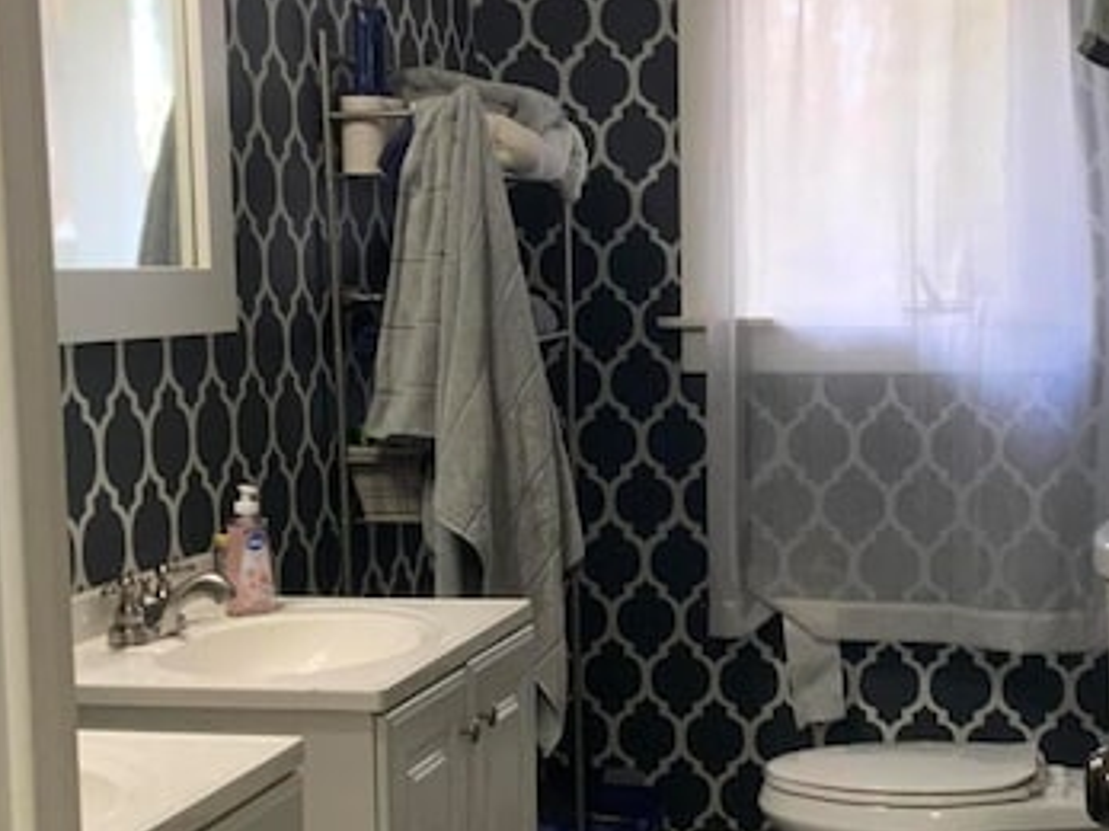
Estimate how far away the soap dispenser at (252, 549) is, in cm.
298.6
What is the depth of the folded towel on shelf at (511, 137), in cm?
378.5
